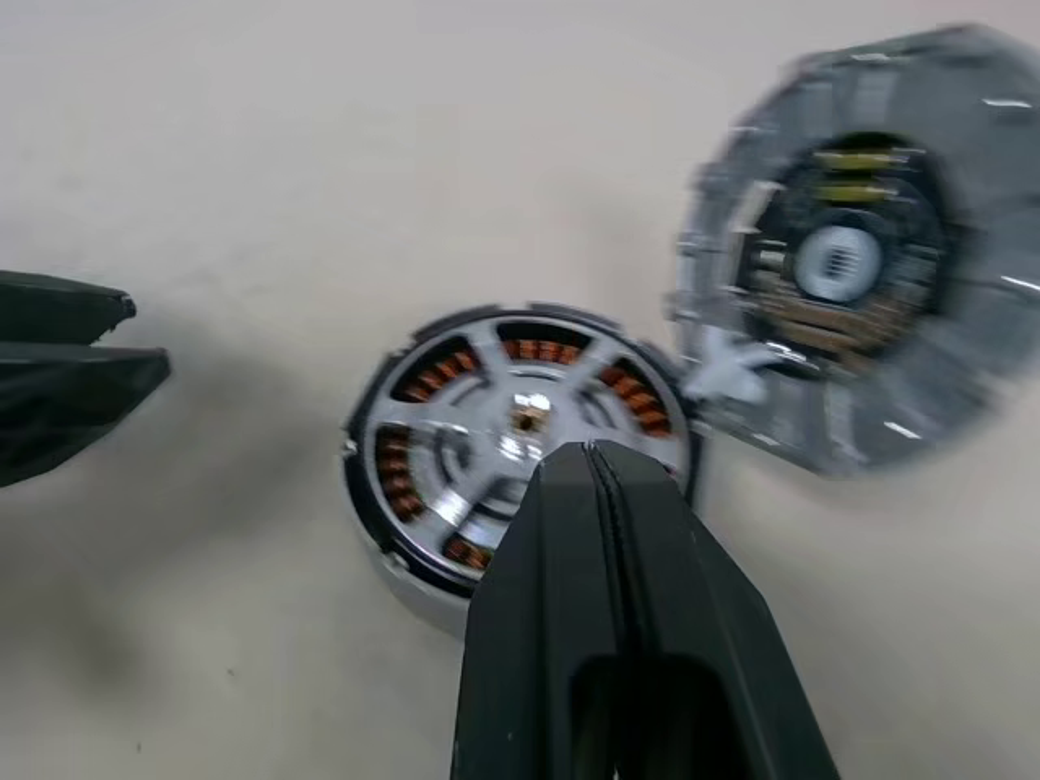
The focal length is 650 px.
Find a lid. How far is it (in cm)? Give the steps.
Location: (871, 260)
Endpoints: (854, 47), (854, 472)
Span in pixels = 472 - 47 = 425 px
True span: about 8.2 cm
Distance = focal length * true span / span in pixels = 650 * 8.2 / 425 = 12.5 cm
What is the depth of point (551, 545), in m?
0.07
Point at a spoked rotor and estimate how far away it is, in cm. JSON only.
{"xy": [524, 413], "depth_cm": 14.6}
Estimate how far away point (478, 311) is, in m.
0.16
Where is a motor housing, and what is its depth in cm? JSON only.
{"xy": [519, 462], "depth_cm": 14.1}
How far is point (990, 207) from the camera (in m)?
0.11
